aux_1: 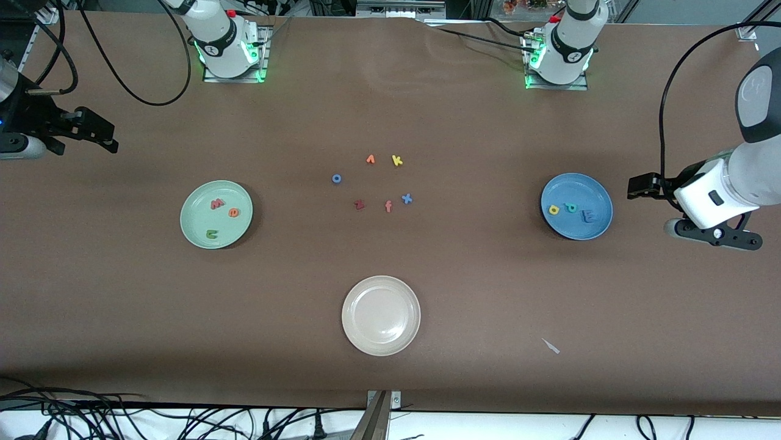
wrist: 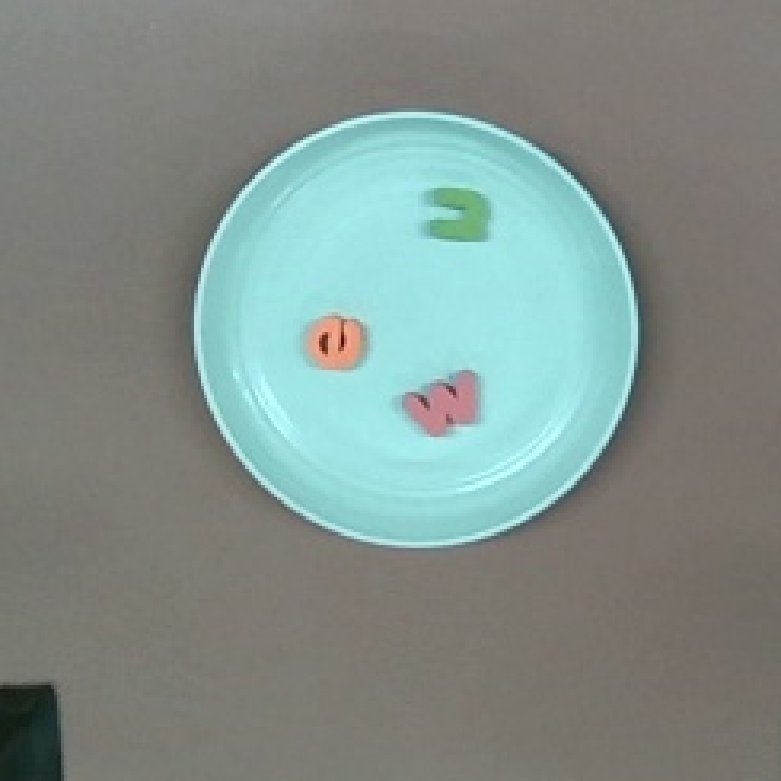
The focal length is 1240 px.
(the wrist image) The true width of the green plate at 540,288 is 201 millimetres.
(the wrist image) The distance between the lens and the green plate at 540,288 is 569 millimetres.
